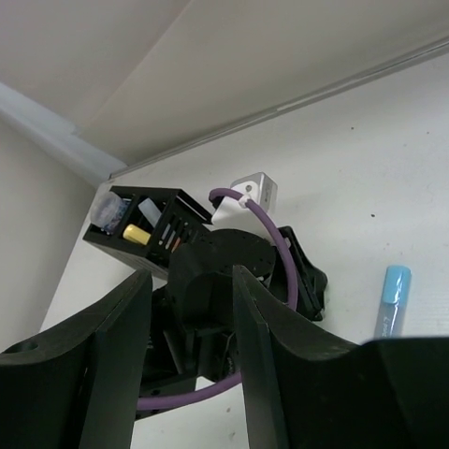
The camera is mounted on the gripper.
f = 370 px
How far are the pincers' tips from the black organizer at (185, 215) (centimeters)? Roughly 37.9 centimeters
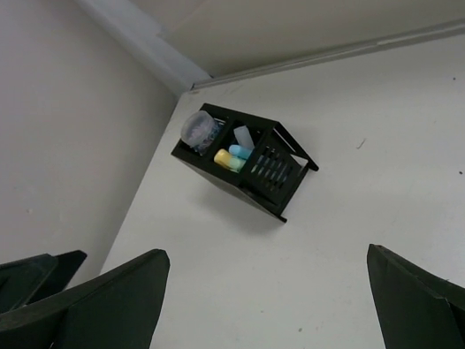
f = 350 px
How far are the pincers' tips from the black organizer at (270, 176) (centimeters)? Roughly 37.3 centimeters
